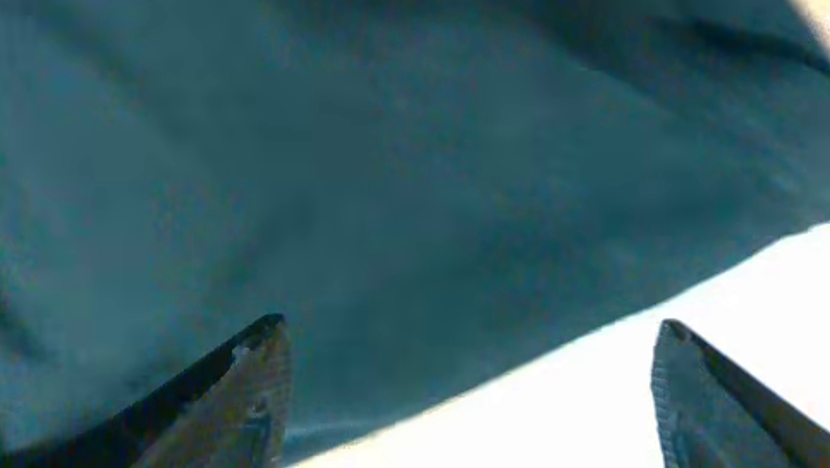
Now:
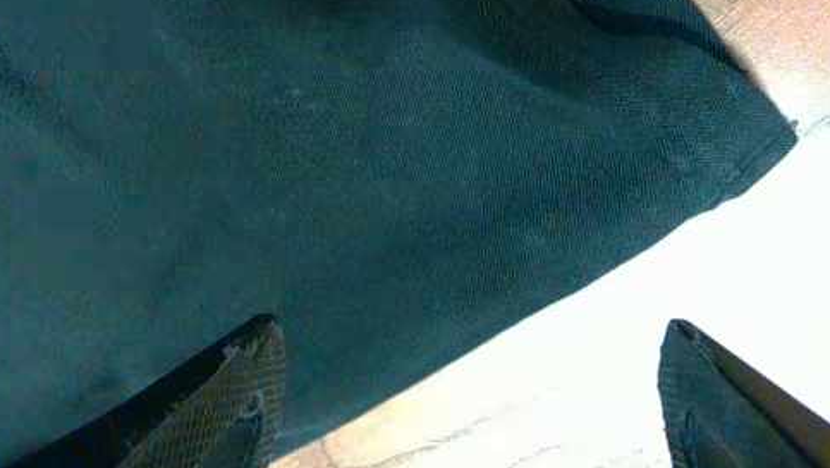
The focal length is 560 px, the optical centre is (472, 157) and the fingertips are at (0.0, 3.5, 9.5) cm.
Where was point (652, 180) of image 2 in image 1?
[752, 200]
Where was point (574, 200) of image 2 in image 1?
[668, 216]
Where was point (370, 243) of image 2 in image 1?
[454, 246]
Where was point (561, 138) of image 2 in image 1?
[660, 153]
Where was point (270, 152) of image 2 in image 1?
[361, 150]
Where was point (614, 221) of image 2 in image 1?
[707, 238]
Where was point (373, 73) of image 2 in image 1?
[473, 75]
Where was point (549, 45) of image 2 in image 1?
[654, 56]
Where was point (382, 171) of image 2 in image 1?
[473, 174]
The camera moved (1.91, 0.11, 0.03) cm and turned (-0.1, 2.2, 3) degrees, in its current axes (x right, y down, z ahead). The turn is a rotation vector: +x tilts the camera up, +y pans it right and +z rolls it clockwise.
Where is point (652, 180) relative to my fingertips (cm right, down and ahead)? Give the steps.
In image 1: (752, 200)
Lens distortion: small
Corrected for the turn = (752, 200) rotated by (0.1, -2.2, -3) degrees = (727, 184)
Shift in x = 727 - 652 = 75 px
Pixels from centre = 727 - 472 = 255 px
Depth = (focal length × move right - pixels from centre × move ahead) / shift = (560 × 1.91 - 255 × 0.03) / 75 = (1069.6 - 7.65) / 75 = 1061.95 / 75 = 14.2 cm
Right of the camera = (x - centre x) × depth / focal length = (652 - 472) × 14.2 / 560 = 4.6 cm
Down from the camera = (y - centre y) × depth / focal length = (180 - 157) × 14.2 / 560 = 0.6 cm
Offset = (right, down, depth) - fingertips = (4.6, 0.6, 14.2) - (0.0, 3.5, 9.5) = (4.6, -2.9, 4.7) cm
Would closing now pinch that exact spot? no
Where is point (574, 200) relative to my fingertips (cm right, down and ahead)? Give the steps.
In image 1: (668, 216)
Lens distortion: small
Corrected for the turn = (668, 216) rotated by (0.1, -2.2, -3) degrees = (647, 205)
Shift in x = 647 - 574 = 73 px
Pixels from centre = 647 - 472 = 175 px
Depth = (focal length × move right - pixels from centre × move ahead) / shift = (560 × 1.91 - 175 × 0.03) / 73 = (1069.6 - 5.25) / 73 = 1064.35 / 73 = 14.6 cm
Right of the camera = (x - centre x) × depth / focal length = (574 - 472) × 14.6 / 560 = 2.7 cm
Down from the camera = (y - centre y) × depth / focal length = (200 - 157) × 14.6 / 560 = 1.1 cm
Offset = (right, down, depth) - fingertips = (2.7, 1.1, 14.6) - (0.0, 3.5, 9.5) = (2.7, -2.4, 5.1) cm
Would closing now pinch that exact spot? no
